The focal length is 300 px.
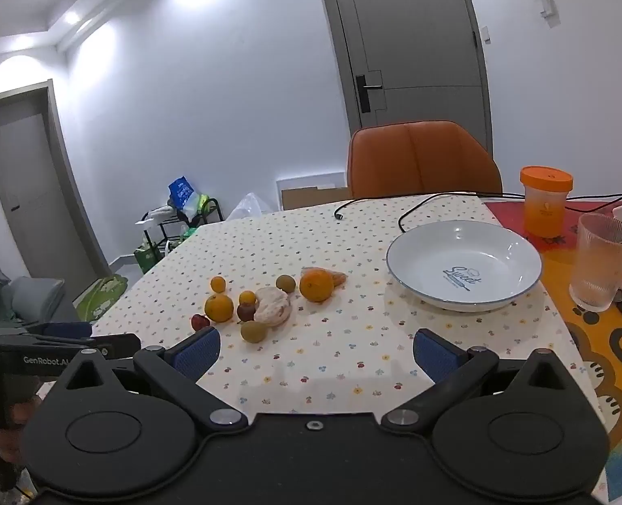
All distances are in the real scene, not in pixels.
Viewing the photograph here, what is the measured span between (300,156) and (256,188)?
379 millimetres

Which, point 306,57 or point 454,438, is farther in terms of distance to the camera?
point 306,57

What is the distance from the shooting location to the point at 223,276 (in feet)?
1.63

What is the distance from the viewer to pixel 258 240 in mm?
606

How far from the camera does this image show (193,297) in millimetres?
458

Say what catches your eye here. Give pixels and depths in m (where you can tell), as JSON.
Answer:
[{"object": "empty white bowl", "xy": [464, 266], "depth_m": 0.378}, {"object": "ribbed glass", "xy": [598, 261]}, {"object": "lone small orange fruit", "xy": [217, 284], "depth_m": 0.449}, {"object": "peeled citrus", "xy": [272, 306], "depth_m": 0.360}, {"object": "red fruit", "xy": [200, 321]}, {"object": "orange-lidded jar", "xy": [545, 201], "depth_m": 0.379}]

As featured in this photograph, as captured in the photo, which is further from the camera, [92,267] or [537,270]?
[92,267]

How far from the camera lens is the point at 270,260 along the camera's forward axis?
517 mm

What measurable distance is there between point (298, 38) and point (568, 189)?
1718 mm

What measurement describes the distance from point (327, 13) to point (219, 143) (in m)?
1.11

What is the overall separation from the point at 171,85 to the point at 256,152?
0.84 metres

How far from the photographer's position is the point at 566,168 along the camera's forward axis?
806 mm

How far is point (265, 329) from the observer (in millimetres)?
336

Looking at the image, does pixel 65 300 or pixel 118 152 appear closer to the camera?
pixel 65 300

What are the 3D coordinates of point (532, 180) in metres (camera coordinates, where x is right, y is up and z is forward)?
(0.356, 0.118, 0.381)

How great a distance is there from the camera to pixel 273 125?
178.4 cm

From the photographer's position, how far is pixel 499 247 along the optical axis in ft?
1.22

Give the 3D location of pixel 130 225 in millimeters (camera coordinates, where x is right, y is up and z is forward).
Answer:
(-1632, 245, 2379)
